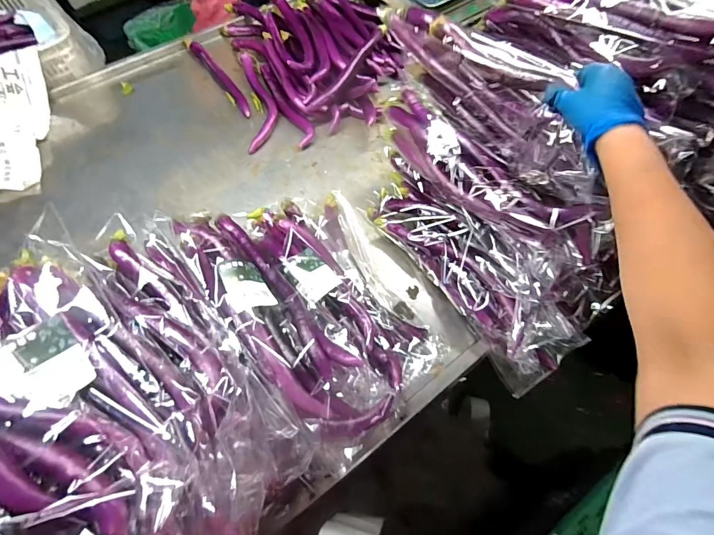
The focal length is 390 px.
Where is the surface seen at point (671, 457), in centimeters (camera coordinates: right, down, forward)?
(17.9, 10.8, 22.1)

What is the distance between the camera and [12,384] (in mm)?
327

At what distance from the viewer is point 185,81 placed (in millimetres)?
957

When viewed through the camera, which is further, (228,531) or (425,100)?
(425,100)

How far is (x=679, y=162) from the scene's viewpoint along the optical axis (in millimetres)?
608

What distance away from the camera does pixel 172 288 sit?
50.4 centimetres

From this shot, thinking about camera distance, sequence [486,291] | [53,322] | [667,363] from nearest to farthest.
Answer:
[667,363] < [53,322] < [486,291]

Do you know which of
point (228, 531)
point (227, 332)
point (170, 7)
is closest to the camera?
point (228, 531)

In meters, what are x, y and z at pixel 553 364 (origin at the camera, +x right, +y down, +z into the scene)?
(0.296, 0.146, 0.585)

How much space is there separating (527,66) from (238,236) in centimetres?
44.7

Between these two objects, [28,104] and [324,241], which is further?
[28,104]

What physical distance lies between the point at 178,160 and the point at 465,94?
60.5 centimetres

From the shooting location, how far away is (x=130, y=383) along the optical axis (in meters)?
0.37

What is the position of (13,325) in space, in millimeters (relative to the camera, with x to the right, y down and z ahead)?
(-328, 55, 370)

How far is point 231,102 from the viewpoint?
92.1cm

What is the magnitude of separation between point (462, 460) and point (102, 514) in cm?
117.9

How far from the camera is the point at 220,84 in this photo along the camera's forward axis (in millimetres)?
951

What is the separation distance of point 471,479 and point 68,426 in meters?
1.21

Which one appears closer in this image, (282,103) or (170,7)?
(282,103)

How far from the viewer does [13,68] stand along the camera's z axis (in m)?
0.84

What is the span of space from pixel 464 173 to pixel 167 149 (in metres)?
0.65

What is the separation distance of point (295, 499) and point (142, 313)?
301mm

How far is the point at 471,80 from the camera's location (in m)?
0.54
